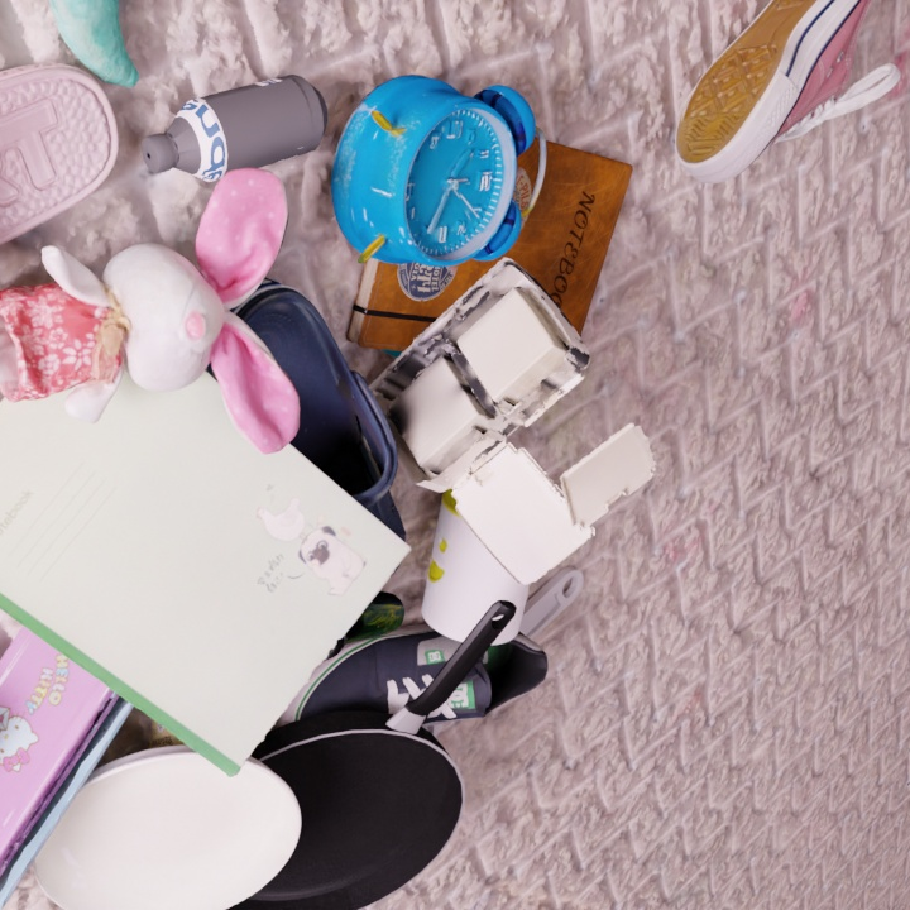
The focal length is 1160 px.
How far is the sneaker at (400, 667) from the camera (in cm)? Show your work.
Edges: (314, 674), (545, 677)
Real size across the view ≈ 18.1 cm
Apparent size = √((545 - 314)² + (677 - 674)²) = 231 px
Depth = focal length × real size / apparent size = 1160 × 18.1 / 231 = 90.9 cm
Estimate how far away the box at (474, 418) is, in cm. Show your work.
Edges: (427, 327), (602, 517)
Real size across the view ≈ 16.9 cm
Apparent size = √((602 - 427)² + (517 - 327)²) = 258 px
Depth = focal length × real size / apparent size = 1160 × 16.9 / 258 = 76.0 cm
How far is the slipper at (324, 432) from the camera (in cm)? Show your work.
Edges: (258, 287), (405, 539)
Real size across the view ≈ 19.0 cm
Apparent size = √((405 - 258)² + (539 - 287)²) = 292 px
Depth = focal length × real size / apparent size = 1160 × 19.0 / 292 = 75.5 cm
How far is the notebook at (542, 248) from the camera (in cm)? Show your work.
Edges: (349, 339), (630, 167)
Real size across the view ≈ 23.8 cm
Apparent size = √((630 - 349)² + (339 - 167)²) = 329 px
Depth = focal length × real size / apparent size = 1160 × 23.8 / 329 = 83.9 cm
